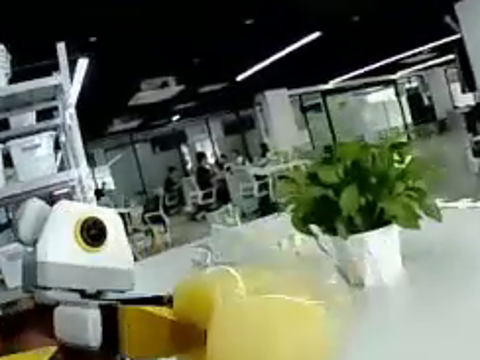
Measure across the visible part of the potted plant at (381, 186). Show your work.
True size ≈ 27.3 cm
Edge pixels: (324, 244), (413, 155)
Size in the image = sqrt((413 - 324)^2 + (244 - 155)^2) = 126 px
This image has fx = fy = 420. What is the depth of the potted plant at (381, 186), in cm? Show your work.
Distance from the camera = focal length * true size / size in the image = 420 * 27.3 / 126 = 91.0 cm
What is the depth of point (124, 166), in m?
5.48
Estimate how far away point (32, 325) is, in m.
0.22
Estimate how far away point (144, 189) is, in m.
5.49
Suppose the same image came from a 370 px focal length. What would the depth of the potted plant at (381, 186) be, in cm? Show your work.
Distance from the camera = focal length * true size / size in the image = 370 * 27.3 / 126 = 80.2 cm
